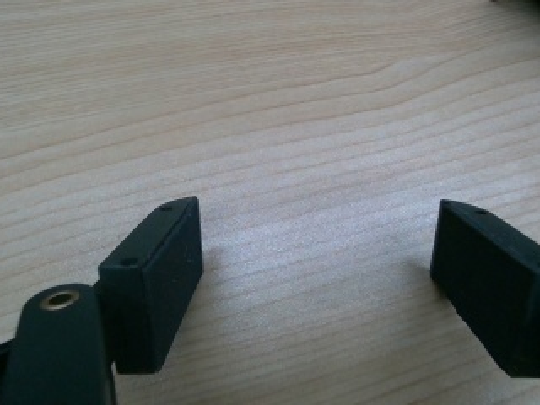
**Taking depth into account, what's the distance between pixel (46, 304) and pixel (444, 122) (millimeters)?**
About 139 mm, straight-line.

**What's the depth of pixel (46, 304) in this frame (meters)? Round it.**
Pixel (46, 304) sits about 0.06 m away.

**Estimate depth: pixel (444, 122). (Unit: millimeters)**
The camera is 139 mm from pixel (444, 122).

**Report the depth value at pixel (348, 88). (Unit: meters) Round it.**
About 0.15 m from the camera.

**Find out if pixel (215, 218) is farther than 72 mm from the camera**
yep

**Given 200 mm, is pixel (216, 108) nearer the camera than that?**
yep

